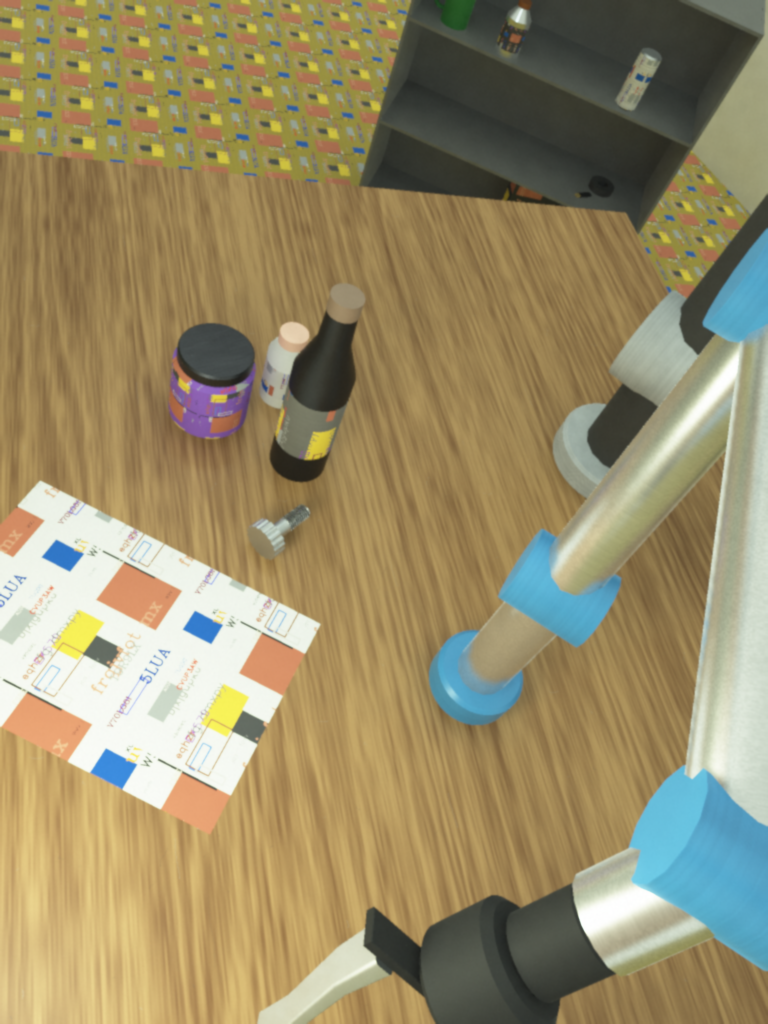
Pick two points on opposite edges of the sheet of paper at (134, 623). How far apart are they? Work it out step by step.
True size ≈ 21.0 cm
Opposite edges: (64, 759), (173, 549)
Size in pixels = √((173 - 64)² + (759 - 549)²) = 237 px
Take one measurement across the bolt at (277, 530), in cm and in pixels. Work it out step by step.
True size ≈ 6.4 cm
Opposite edges: (254, 546), (308, 510)
Size in pixels = √((308 - 254)² + (546 - 510)²) = 65 px
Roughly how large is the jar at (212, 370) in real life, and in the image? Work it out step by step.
True size ≈ 11.6 cm
Opposite edges: (199, 436), (222, 324)
Size in pixels = √((222 - 199)² + (436 - 324)²) = 114 px
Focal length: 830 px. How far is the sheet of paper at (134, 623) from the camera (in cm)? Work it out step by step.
Distance from the camera = focal length × true size / size in pixels = 830 × 21.0 / 237 = 73.5 cm
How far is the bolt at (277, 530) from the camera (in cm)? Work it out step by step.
Distance from the camera = focal length × true size / size in pixels = 830 × 6.4 / 65 = 81.7 cm
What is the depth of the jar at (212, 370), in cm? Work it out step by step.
Distance from the camera = focal length × true size / size in pixels = 830 × 11.6 / 114 = 84.5 cm
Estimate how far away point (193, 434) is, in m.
0.854
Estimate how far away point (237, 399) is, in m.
0.823
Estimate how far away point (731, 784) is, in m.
0.375
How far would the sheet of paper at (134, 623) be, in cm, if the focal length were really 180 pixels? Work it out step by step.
Distance from the camera = focal length × true size / size in pixels = 180 × 21.0 / 237 = 15.9 cm
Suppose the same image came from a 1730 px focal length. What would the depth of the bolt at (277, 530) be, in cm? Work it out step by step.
Distance from the camera = focal length × true size / size in pixels = 1730 × 6.4 / 65 = 170.3 cm
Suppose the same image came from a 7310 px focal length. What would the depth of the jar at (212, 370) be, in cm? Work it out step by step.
Distance from the camera = focal length × true size / size in pixels = 7310 × 11.6 / 114 = 743.8 cm
